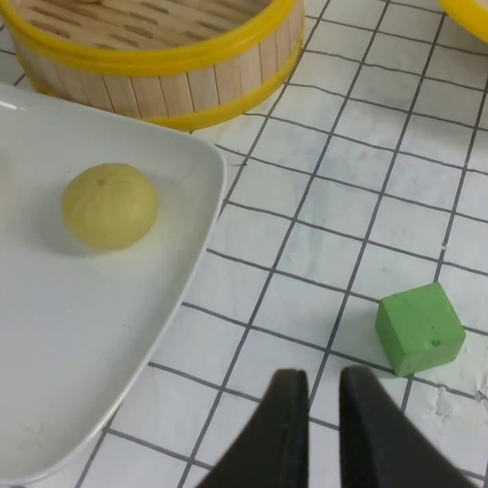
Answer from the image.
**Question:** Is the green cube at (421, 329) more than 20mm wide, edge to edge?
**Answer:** Yep

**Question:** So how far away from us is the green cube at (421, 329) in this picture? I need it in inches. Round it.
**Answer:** 12in

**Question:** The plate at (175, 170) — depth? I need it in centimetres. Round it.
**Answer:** 40cm

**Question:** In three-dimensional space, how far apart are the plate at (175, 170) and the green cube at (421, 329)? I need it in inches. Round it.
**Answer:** 8in

